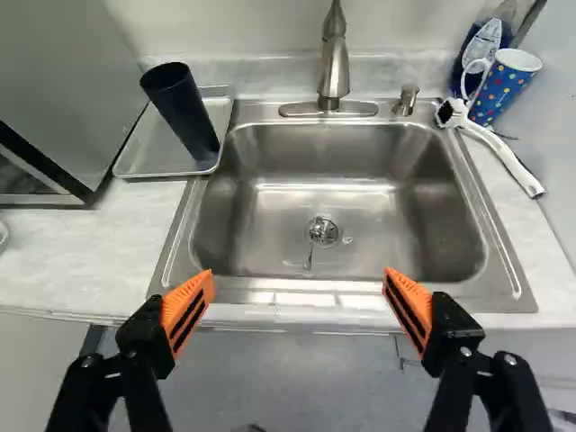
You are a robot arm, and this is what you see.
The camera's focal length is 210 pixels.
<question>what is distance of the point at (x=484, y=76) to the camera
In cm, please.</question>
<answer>45.2 cm</answer>
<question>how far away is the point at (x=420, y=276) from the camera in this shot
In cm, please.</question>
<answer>51.4 cm</answer>
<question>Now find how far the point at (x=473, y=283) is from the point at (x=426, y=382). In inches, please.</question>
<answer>38.0 in</answer>
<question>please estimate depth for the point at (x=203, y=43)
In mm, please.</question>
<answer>539 mm</answer>
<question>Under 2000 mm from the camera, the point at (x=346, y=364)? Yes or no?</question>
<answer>yes</answer>
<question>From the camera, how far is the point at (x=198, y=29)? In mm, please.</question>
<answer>513 mm</answer>
